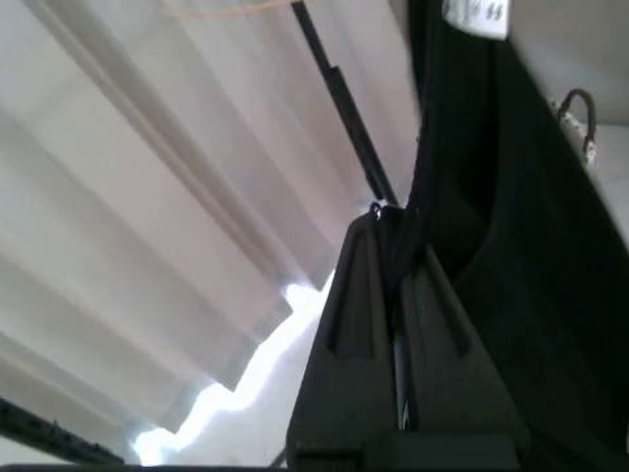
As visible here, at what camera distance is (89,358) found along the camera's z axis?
1.16 metres

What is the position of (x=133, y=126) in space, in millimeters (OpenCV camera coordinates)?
(-429, -259, 1030)

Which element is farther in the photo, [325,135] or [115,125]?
[325,135]

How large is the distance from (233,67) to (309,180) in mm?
418

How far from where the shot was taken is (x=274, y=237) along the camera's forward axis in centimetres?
137.4

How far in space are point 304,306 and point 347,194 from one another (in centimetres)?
42.2

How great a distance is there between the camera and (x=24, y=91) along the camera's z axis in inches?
35.14

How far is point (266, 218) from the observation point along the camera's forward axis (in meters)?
1.33

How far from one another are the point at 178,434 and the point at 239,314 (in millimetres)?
384

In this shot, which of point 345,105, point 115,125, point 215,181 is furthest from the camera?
point 215,181

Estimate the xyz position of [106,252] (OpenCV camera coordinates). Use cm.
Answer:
(-51.8, 4.1, 109.0)

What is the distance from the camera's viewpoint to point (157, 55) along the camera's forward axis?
39.79 inches

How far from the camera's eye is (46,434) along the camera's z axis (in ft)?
2.12

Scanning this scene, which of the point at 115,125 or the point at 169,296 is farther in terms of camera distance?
the point at 169,296

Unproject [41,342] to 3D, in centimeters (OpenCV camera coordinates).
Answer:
(-67.3, 26.4, 108.2)

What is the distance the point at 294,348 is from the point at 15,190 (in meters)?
0.80

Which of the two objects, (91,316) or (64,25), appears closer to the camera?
(64,25)

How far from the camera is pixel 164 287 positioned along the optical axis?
121.8 cm

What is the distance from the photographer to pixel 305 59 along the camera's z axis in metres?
1.25

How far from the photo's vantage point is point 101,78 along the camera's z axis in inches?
37.85

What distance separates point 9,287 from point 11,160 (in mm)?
292

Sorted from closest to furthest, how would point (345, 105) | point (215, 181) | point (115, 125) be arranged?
1. point (345, 105)
2. point (115, 125)
3. point (215, 181)

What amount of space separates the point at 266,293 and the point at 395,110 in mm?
786
